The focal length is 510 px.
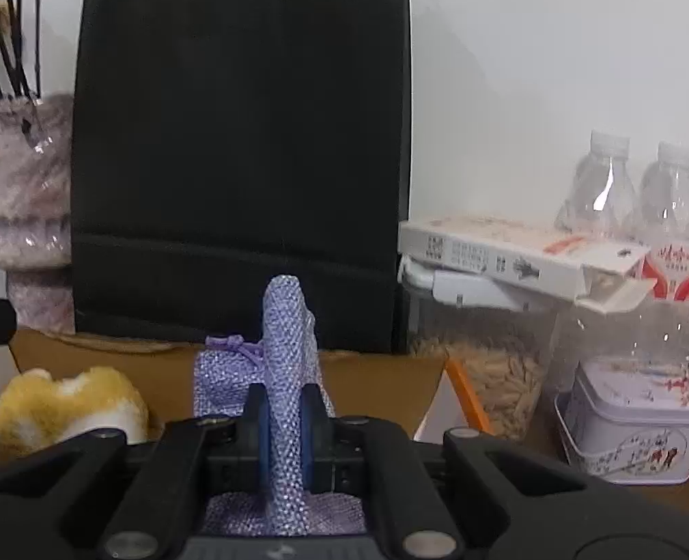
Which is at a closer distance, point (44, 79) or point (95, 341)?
point (95, 341)

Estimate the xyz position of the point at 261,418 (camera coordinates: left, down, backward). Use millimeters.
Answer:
(18, 30, -107)

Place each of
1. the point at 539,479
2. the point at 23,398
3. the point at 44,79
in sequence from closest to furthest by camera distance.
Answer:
the point at 539,479 < the point at 23,398 < the point at 44,79

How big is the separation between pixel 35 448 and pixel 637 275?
38.0 centimetres

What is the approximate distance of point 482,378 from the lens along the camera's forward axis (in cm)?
32.8

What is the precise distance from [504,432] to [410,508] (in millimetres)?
300

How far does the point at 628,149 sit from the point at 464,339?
19.1 cm

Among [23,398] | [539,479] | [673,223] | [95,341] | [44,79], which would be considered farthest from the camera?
[44,79]

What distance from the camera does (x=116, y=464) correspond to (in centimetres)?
7.7

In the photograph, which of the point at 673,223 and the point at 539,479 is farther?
the point at 673,223

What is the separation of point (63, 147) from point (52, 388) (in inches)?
7.67

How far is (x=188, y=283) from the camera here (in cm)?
34.2

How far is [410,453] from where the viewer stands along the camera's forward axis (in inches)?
3.40

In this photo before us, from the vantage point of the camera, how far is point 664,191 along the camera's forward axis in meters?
0.346

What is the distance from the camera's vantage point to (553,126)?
37.0 cm

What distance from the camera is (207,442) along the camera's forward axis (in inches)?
3.50

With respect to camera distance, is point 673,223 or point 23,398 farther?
point 673,223

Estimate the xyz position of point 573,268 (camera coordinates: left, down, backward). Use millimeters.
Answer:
(-126, -6, -260)

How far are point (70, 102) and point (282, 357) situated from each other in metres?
0.323

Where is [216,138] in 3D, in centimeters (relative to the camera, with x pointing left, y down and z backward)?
(8.2, -9.2, -31.3)

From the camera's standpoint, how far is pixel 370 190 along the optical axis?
11.56 inches

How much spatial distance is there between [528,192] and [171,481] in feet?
1.247

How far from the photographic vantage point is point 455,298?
11.93 inches
